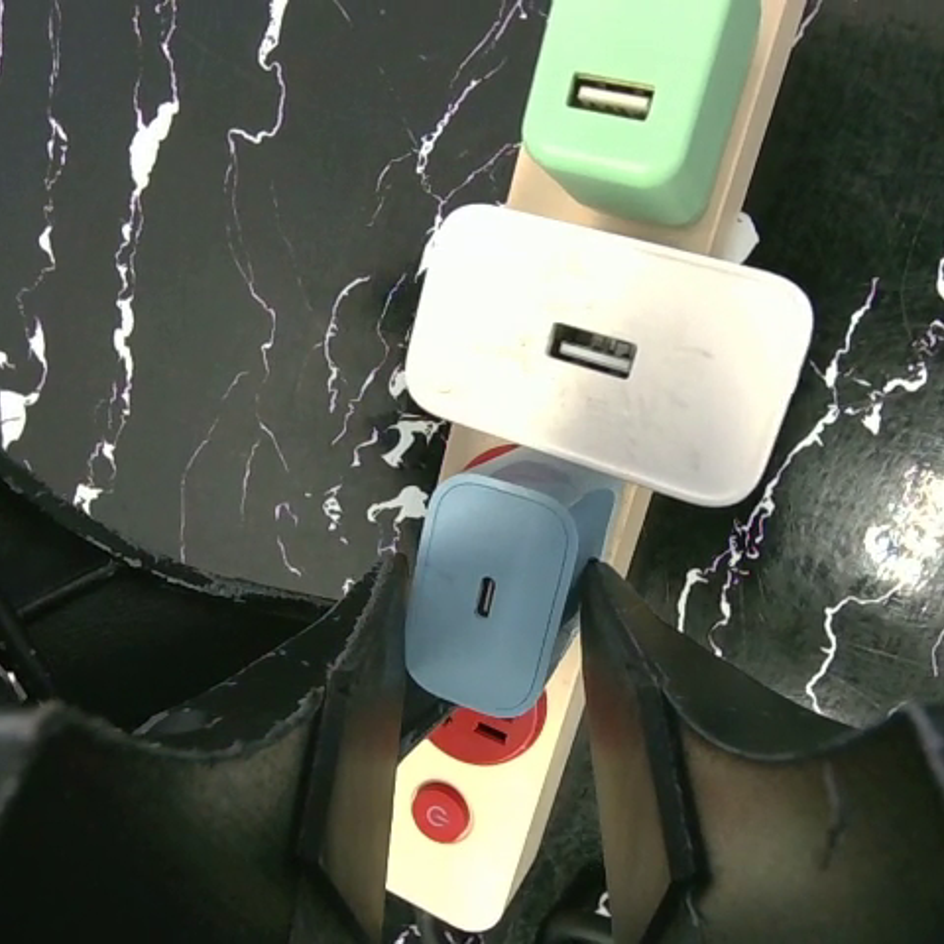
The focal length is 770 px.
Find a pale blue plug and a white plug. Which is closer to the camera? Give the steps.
Pale blue plug: pixel (500, 634), depth ≈ 13.4 cm
White plug: pixel (602, 354), depth ≈ 10.9 cm
Compare the depths: 10.9 < 13.4
Closer: white plug
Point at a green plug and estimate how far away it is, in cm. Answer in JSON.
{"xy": [636, 97], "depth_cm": 11.2}
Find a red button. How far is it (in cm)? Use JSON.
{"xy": [435, 809], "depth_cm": 19.5}
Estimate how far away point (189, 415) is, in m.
0.24
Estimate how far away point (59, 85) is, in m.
0.24
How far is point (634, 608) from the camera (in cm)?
11.7
